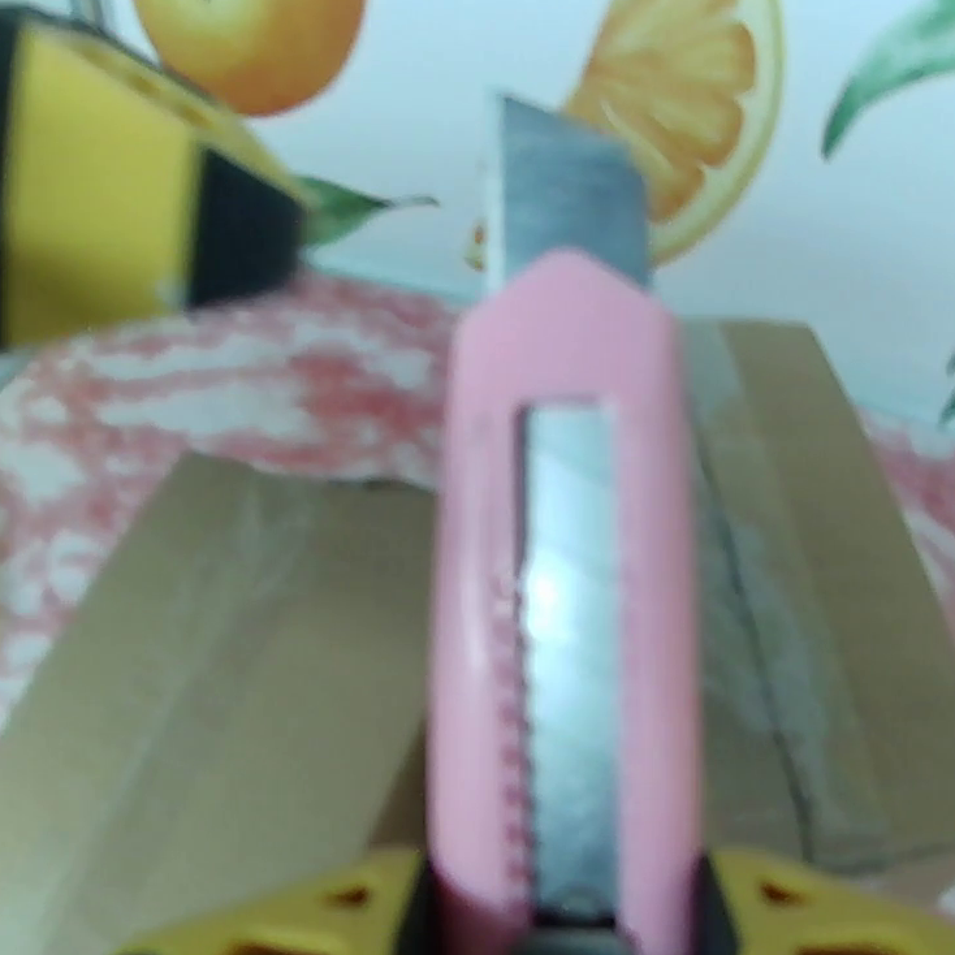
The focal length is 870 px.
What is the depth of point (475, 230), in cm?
65.5
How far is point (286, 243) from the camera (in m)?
0.123
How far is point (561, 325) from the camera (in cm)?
8.7
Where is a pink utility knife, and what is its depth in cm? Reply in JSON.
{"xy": [565, 705], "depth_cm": 8.0}
